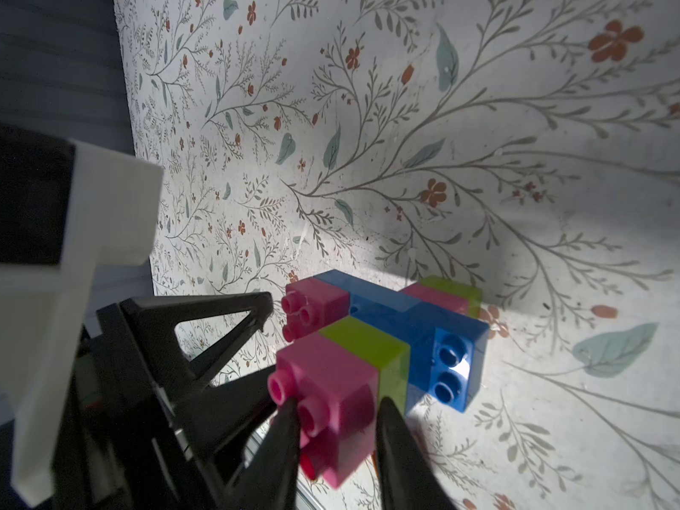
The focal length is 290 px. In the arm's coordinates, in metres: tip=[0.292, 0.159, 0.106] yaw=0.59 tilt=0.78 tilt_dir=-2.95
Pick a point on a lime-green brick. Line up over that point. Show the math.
Lime-green brick: at (384, 351)
Spot straight below the gripper: (344, 412)
Error right in the image ≈ 0.004 m
Error up in the image ≈ 0.014 m
Image right, in the arm's axes = (cos(yaw), sin(yaw)) = (cos(0.59), sin(0.59)) = (0.831, 0.556)
Image up, in the arm's axes = (-sin(yaw), cos(yaw)) = (-0.556, 0.831)
Move = error right × image right + error up × image up = 0.004 × (0.831, 0.556) + 0.014 × (-0.556, 0.831) = (-0.004, 0.014) m
Target = tip + move = (0.292, 0.159) + (-0.004, 0.014) = (0.288, 0.173) m
Distance to move = √((-0.004)² + 0.014²) = 0.015 m
Lined up already (within 0.02 m)? 0.015 < 0.02, so yes
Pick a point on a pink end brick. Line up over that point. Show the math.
Pink end brick: at (313, 301)
Spot straight below the gripper: (344, 412)
Error right in the image ≈ -0.047 m
Error up in the image ≈ 0.016 m
Image right, in the arm's axes = (cos(yaw), sin(yaw)) = (cos(0.59), sin(0.59)) = (0.831, 0.556)
Image up, in the arm's axes = (-sin(yaw), cos(yaw)) = (-0.556, 0.831)
Move = error right × image right + error up × image up = -0.047 × (0.831, 0.556) + 0.016 × (-0.556, 0.831) = (-0.048, -0.013) m
Target = tip + move = (0.292, 0.159) + (-0.048, -0.013) = (0.244, 0.146) m
Distance to move = √((-0.048)² + (-0.013)²) = 0.050 m
Lined up already (within 0.02 m)? 0.050 ≥ 0.02, so no
